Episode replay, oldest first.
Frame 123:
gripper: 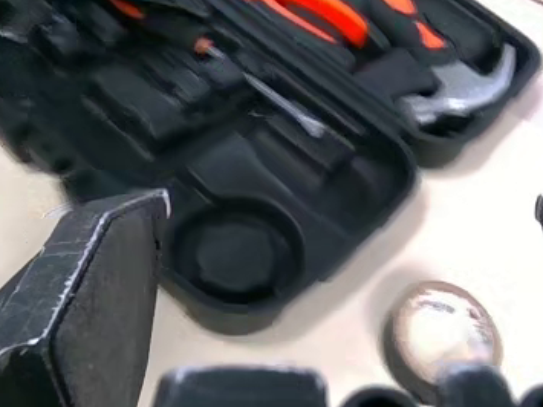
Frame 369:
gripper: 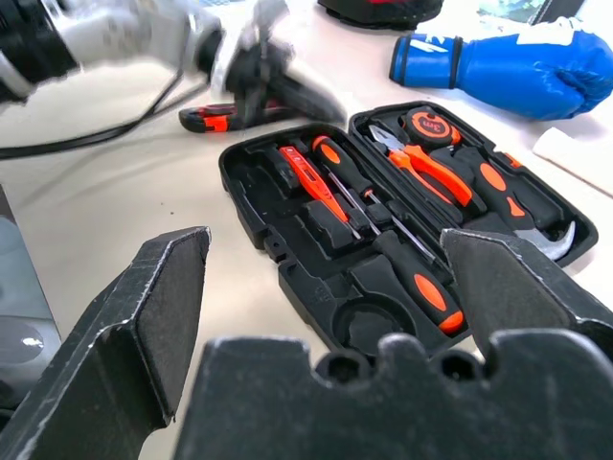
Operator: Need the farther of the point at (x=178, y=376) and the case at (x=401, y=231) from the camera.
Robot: case at (x=401, y=231)
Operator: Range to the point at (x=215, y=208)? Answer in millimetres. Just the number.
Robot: 334
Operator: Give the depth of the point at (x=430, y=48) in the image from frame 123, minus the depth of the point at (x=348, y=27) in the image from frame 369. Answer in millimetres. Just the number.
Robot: -274
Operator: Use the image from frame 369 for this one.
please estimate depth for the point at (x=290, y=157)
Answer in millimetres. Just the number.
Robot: 355
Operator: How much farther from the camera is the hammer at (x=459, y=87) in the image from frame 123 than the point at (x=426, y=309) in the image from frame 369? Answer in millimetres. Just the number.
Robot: 73
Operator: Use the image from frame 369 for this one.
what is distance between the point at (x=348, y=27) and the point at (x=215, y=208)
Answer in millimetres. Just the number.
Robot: 463
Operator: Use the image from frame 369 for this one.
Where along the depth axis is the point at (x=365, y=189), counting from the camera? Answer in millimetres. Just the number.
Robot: 344
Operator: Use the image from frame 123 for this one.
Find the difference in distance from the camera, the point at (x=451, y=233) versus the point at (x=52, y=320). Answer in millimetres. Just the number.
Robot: 229
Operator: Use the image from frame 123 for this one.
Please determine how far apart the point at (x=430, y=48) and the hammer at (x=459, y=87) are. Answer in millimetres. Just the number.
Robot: 33
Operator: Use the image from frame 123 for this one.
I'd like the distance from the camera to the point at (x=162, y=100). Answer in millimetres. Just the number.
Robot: 306
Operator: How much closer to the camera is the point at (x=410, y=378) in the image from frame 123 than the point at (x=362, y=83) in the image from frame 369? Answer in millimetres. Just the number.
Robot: 257
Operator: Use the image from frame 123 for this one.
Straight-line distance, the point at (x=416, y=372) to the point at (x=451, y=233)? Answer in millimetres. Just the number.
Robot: 78
